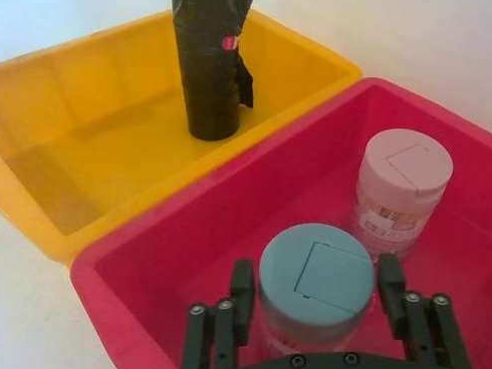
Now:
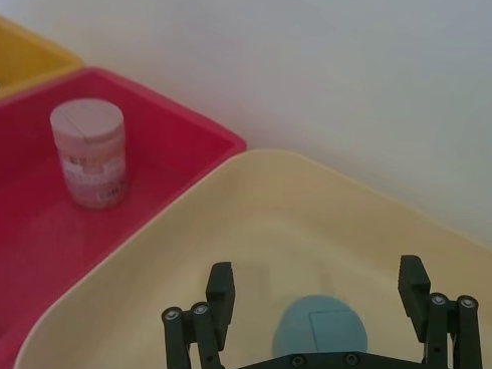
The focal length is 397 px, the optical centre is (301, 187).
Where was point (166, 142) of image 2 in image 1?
[460, 181]
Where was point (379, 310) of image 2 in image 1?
out of view
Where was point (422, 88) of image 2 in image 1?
out of view
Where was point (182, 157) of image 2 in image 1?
[480, 203]
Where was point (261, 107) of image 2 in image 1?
out of view
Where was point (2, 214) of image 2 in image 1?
hidden
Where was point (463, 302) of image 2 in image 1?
on the gripper
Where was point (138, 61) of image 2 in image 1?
[401, 64]
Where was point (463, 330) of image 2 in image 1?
on the gripper
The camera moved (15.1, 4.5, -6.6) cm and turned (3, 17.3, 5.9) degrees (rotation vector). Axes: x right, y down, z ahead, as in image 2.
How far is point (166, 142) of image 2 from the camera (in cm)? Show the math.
Match in image 1: (460, 181)
Lens distortion: small
With the camera's turn undone = (460, 181) rotated by (-3, -17.3, -5.9) degrees = (332, 192)
Disparity in x = 332 − 166 = 166 px
Pixels from centre = 332 − 301 = 31 px
Depth = (focal length × move right − pixels from centre × move ahead) ÷ disparity = (397 × 15.1 − 31 × (-6.6)) ÷ 166 = (5994.7 − (-204.6)) ÷ 166 = 6199.3 ÷ 166 = 37.3 cm
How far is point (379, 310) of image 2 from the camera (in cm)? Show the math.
Match in image 1: out of view, so can't triangulate
Depth ≈ 32.8 cm
